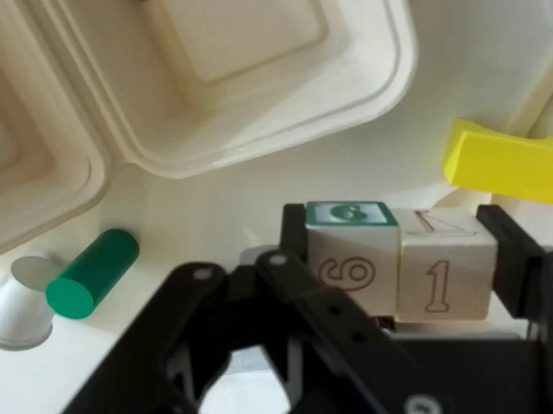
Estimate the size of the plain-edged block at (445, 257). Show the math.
Actual size ≈ 3.9 cm
Edges: (444, 209), (448, 319)
Apparent size = √((448 - 444)² + (319 - 209)²) = 110 px
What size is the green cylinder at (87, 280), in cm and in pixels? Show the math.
Actual size ≈ 6.3 cm
Edges: (56, 312), (132, 236)
Apparent size = √((132 - 56)² + (312 - 236)²) = 107 px
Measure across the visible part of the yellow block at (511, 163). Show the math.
Actual size ≈ 3.0 cm
Edges: (506, 195), (517, 137)
Apparent size = √((517 - 506)² + (195 - 137)²) = 59 px
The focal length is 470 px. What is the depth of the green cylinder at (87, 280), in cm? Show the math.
Depth = focal length · actual size / apparent size = 470 · 6.3 / 107 = 27.7 cm
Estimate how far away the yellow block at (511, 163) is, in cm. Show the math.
Depth = focal length · actual size / apparent size = 470 · 3.0 / 59 = 23.9 cm
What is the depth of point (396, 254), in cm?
14.3
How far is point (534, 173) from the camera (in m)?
0.234
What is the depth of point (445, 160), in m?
0.260
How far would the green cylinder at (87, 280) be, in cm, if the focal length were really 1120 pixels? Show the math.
Depth = focal length · actual size / apparent size = 1120 · 6.3 / 107 = 65.9 cm
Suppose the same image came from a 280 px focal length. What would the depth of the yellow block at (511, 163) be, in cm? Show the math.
Depth = focal length · actual size / apparent size = 280 · 3.0 / 59 = 14.2 cm
